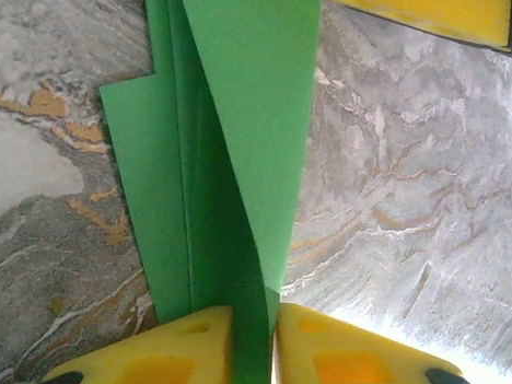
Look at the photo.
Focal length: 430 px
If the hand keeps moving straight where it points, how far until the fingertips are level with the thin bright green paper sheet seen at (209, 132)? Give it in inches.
0.4 in
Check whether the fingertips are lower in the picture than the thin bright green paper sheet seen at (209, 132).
yes
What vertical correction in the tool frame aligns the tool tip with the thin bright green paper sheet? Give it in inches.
up 1.6 in
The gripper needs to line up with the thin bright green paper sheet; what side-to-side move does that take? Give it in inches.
left 0.3 in
